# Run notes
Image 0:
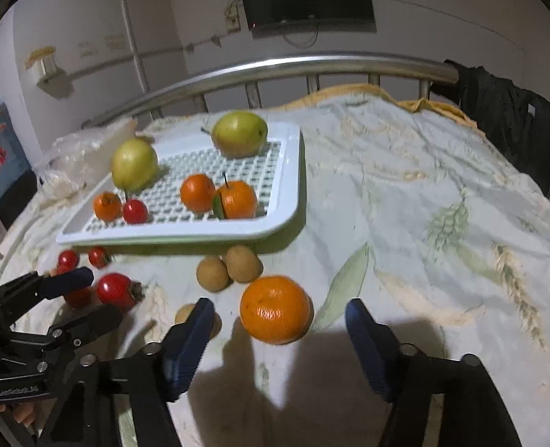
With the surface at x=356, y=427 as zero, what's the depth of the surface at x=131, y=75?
0.753 m
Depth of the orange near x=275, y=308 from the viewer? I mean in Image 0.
0.120 m
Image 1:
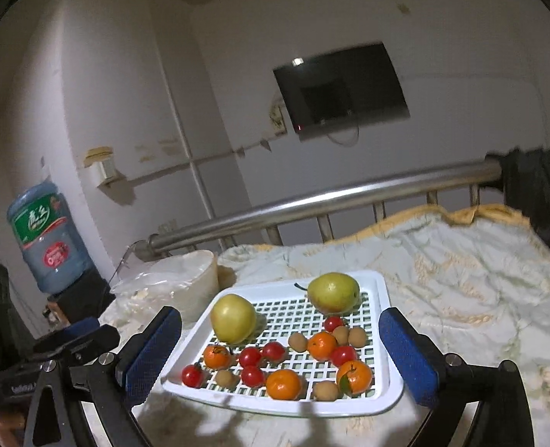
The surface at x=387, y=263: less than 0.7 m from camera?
yes
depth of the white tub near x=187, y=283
0.407 m
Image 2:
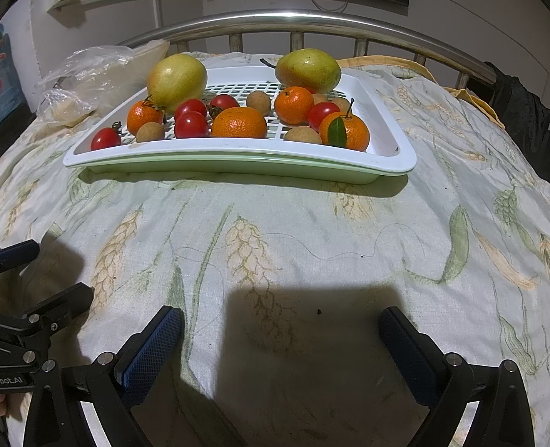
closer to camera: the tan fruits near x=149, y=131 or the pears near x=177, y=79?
the tan fruits
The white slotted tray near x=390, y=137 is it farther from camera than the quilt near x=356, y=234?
yes
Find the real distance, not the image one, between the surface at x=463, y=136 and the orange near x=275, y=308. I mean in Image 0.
0.434 m
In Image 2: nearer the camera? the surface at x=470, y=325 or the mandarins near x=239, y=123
the surface at x=470, y=325
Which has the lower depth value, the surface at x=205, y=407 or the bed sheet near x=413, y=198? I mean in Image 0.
the surface at x=205, y=407
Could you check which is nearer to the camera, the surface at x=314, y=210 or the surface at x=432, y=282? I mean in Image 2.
the surface at x=432, y=282
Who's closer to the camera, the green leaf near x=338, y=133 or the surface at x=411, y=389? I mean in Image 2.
the surface at x=411, y=389
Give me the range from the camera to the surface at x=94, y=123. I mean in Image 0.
0.539 m
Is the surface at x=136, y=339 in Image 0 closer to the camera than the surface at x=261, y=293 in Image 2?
no
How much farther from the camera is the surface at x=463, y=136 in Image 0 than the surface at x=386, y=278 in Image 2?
0.187 m
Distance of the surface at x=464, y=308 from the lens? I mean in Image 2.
0.100 m
